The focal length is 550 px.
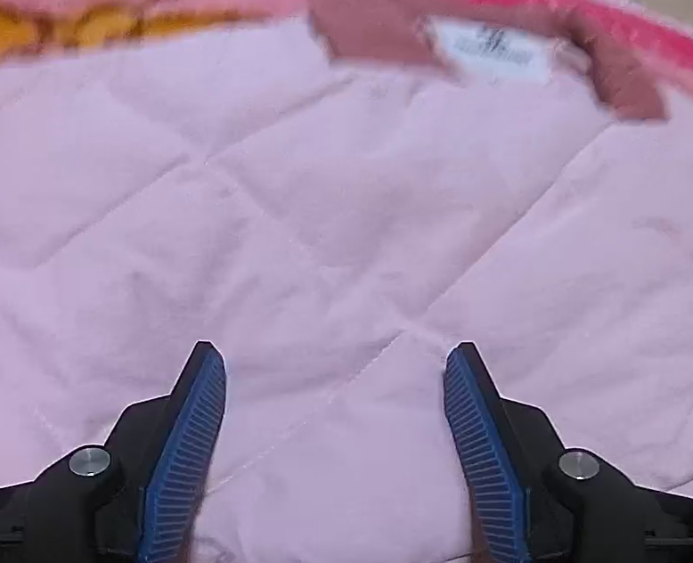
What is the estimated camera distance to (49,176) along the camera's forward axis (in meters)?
0.14

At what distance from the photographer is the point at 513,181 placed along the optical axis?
0.519 feet

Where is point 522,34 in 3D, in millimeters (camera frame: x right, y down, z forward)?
(119, -163, 327)

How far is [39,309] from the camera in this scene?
120 mm

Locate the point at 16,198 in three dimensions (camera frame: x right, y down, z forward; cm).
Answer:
(-9.4, -2.2, 13.4)

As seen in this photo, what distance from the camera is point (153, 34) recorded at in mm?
288

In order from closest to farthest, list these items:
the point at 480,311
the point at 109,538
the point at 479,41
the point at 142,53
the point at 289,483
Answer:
the point at 109,538 → the point at 289,483 → the point at 480,311 → the point at 142,53 → the point at 479,41

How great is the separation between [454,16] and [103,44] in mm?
219

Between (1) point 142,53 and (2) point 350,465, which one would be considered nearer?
(2) point 350,465

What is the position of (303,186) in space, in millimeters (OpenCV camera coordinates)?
(-12, -26, 148)

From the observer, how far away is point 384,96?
176 millimetres

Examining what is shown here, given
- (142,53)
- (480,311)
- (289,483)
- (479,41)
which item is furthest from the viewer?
(479,41)

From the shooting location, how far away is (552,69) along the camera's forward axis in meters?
0.32

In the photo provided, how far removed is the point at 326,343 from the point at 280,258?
25 millimetres

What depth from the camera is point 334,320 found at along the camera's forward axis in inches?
5.13

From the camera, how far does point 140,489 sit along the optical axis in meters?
0.07

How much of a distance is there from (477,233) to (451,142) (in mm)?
35

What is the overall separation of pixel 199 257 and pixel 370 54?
0.16 m

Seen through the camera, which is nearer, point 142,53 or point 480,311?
point 480,311

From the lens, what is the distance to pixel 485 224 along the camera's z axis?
0.15 metres

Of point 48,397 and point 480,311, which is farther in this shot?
point 480,311

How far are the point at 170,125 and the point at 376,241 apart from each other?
0.07 meters

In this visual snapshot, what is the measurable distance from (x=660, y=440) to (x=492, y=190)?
0.09 metres
